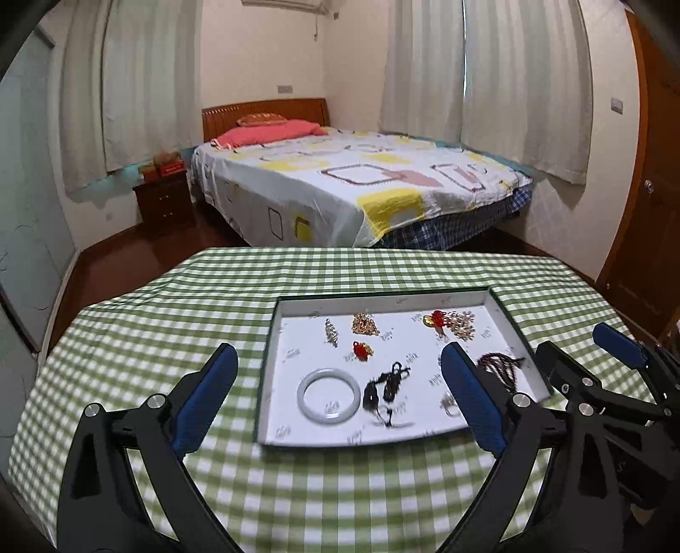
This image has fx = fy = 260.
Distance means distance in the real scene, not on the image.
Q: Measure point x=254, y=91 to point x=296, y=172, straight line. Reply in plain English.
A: approx 6.6 feet
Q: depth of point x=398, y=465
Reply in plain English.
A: It's roughly 0.7 feet from the lens.
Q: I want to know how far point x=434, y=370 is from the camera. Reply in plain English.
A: Close to 1.0 feet.
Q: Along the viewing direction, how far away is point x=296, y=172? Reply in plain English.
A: Point x=296, y=172 sits about 2.6 feet away.
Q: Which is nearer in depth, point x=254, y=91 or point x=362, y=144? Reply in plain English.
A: Point x=362, y=144 is closer to the camera.
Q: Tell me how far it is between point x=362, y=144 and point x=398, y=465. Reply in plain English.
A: Around 5.2 feet, point to point.
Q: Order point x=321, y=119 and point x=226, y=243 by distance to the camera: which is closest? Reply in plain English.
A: Point x=226, y=243.
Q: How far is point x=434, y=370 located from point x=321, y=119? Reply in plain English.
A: approx 9.5 feet
